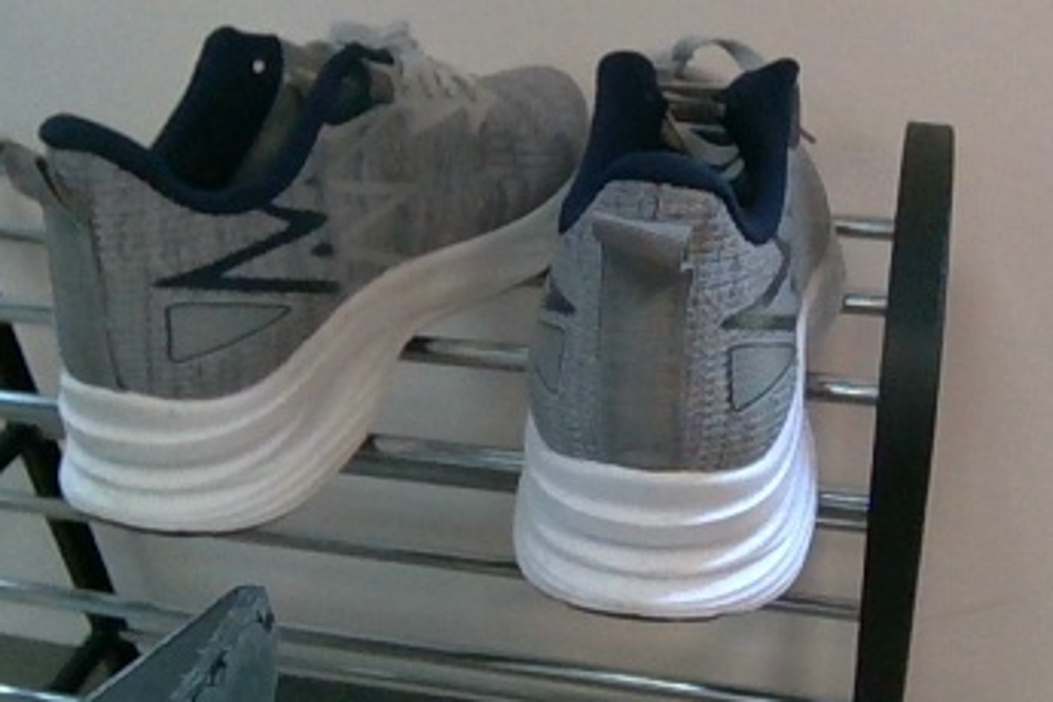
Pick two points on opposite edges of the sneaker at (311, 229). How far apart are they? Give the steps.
True size ≈ 12.5 cm
Edges: (276, 38), (351, 449)
Size in the image = √((351 - 276)² + (449 - 38)²) = 418 px
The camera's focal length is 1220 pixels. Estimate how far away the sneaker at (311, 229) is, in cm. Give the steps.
Distance from the camera = focal length × true size / size in the image = 1220 × 12.5 / 418 = 36.5 cm
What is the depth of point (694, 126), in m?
0.36
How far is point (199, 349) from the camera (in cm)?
33.0
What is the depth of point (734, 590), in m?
0.34
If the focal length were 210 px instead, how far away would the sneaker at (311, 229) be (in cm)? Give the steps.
Distance from the camera = focal length × true size / size in the image = 210 × 12.5 / 418 = 6.3 cm
